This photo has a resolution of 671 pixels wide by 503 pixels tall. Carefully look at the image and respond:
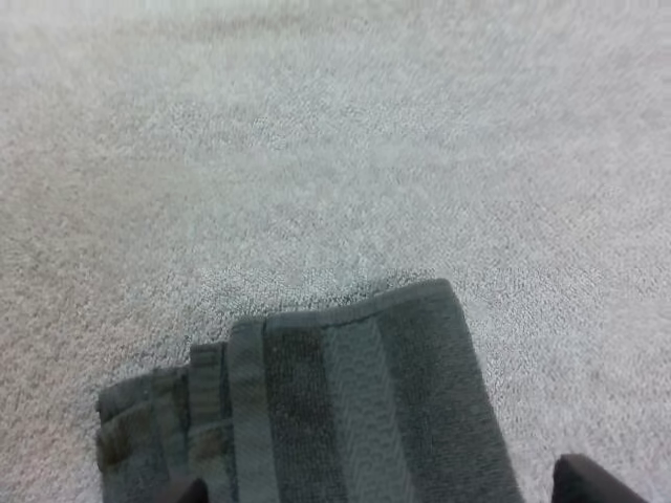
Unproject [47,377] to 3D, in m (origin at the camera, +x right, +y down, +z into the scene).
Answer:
(-0.144, 0.055, 0.308)

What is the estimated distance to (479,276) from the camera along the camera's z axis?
339mm

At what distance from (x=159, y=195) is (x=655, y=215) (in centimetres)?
27.0

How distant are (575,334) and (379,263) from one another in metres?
0.110

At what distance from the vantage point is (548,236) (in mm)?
348

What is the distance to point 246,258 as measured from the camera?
329 mm

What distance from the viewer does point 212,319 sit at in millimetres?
320

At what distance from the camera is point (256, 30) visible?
360 millimetres

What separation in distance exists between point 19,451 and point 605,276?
306mm

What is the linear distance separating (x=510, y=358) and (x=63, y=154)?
0.255 m

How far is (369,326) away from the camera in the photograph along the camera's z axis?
0.987 ft

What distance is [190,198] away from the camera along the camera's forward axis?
0.334m

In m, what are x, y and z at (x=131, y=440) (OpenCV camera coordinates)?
(-0.098, 0.080, 0.288)

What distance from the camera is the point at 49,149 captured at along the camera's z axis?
0.335 metres

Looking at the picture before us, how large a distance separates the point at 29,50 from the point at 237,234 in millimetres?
153

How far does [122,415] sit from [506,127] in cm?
24.9

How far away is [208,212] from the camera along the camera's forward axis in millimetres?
333

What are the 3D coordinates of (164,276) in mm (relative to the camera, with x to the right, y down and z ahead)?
(-94, 7, 323)
